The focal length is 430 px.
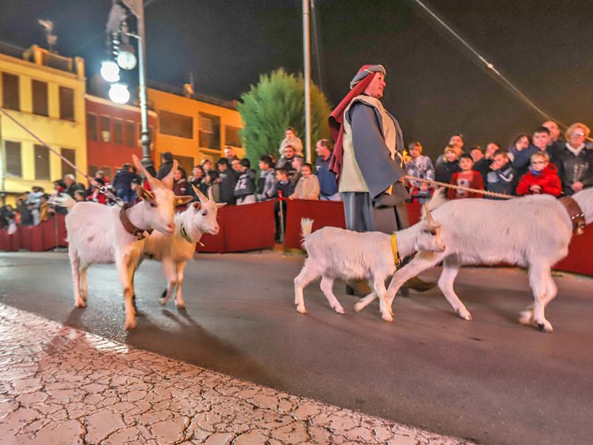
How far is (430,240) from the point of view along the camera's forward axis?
386cm

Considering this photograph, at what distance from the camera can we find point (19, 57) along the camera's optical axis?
31785 millimetres

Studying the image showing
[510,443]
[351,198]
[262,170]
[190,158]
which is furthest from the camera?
[190,158]

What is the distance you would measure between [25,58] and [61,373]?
36525 millimetres

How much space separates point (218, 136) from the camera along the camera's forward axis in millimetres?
40114

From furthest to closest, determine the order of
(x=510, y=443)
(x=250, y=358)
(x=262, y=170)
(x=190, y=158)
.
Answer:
(x=190, y=158)
(x=262, y=170)
(x=250, y=358)
(x=510, y=443)

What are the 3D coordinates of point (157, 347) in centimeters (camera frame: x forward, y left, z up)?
(338, 107, -96)

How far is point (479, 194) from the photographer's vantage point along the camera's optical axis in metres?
7.32

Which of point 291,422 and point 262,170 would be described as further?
point 262,170

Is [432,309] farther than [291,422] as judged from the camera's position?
Yes

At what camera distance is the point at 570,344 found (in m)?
3.33

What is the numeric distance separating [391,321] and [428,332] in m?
0.43

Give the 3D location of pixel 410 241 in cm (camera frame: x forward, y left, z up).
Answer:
(403, -109, -18)

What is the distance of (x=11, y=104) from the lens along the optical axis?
30471 millimetres

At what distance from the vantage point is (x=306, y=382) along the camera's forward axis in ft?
8.65

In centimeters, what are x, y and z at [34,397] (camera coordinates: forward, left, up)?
(243, 142, -95)

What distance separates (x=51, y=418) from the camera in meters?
2.17

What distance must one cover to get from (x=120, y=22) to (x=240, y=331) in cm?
1036

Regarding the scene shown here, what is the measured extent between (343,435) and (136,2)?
12390 millimetres

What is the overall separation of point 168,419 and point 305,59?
12.2 m

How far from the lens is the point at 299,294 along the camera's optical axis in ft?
14.7

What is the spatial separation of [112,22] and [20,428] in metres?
11.5

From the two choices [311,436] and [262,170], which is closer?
[311,436]
